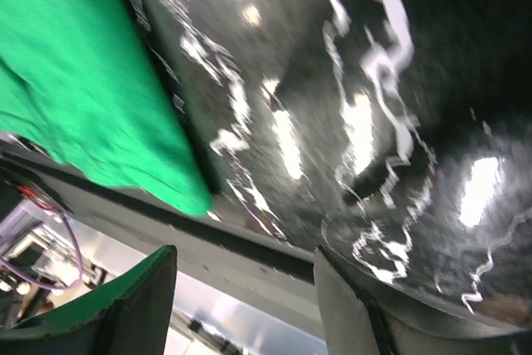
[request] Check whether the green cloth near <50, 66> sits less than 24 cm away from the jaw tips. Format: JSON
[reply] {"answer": true}
